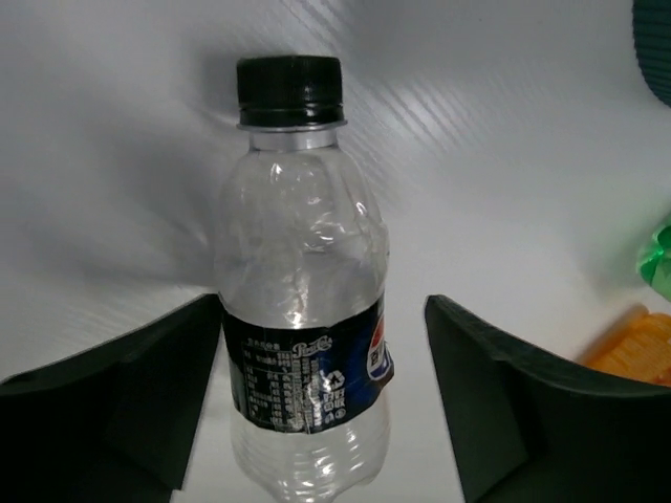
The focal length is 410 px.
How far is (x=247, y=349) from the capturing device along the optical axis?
0.122 m

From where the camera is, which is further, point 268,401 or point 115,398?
point 268,401

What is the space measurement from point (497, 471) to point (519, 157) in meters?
0.144

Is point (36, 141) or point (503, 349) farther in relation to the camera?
point (36, 141)

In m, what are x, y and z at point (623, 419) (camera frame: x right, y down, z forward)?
(0.033, 0.019, 0.047)

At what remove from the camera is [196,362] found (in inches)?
4.86

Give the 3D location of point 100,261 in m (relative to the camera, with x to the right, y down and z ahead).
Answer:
(-0.081, 0.001, 0.138)

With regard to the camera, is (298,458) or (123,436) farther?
(298,458)

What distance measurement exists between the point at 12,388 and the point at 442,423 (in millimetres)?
260

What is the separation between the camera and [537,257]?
225 mm

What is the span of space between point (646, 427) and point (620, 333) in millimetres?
311

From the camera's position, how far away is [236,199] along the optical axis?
0.386ft

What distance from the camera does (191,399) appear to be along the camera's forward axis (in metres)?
0.119

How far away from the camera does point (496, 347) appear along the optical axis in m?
0.092

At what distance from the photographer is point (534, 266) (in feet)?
0.750

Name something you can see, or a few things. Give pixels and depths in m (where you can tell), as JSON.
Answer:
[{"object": "short clear bottle", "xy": [304, 347]}, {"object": "green bottle", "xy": [657, 262]}, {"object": "orange bottle", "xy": [634, 347], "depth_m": 0.286}]

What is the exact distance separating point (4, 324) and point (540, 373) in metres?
0.162

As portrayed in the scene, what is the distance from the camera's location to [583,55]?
0.171 m
